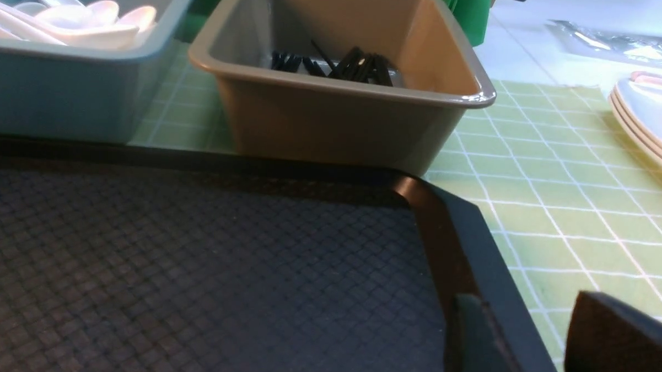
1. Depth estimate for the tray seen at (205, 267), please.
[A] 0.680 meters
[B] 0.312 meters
B
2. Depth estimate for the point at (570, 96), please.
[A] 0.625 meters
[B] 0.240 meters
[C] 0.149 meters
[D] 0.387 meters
A
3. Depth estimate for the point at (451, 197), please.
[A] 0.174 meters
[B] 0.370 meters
B
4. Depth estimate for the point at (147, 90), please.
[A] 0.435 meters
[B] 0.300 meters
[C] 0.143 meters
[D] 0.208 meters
A
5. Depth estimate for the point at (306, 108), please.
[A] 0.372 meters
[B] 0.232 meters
A
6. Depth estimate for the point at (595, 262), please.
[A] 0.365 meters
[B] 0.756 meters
A
